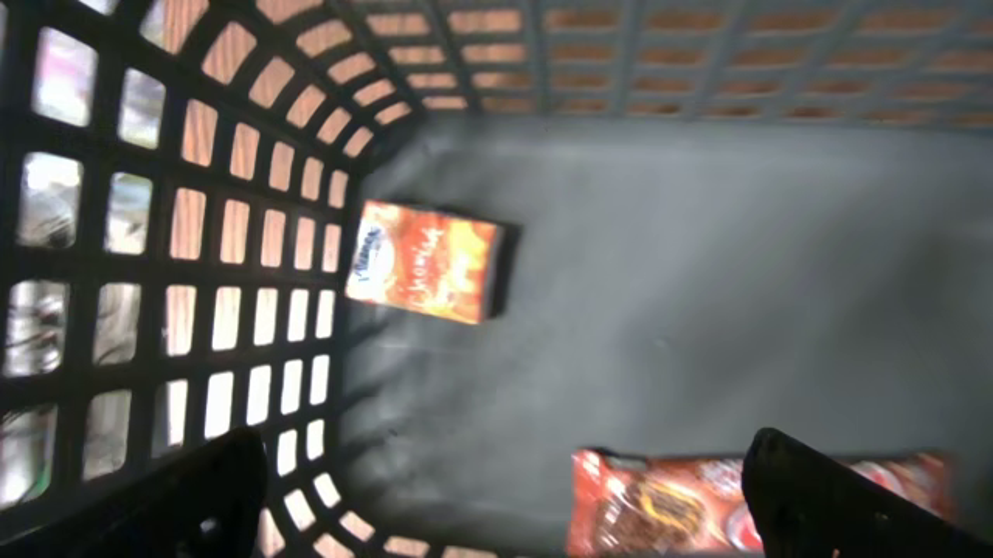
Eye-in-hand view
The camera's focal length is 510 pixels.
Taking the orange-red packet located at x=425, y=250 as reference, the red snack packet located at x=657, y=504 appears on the right side in the photo.
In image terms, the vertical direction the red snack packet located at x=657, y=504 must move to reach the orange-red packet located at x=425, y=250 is up.
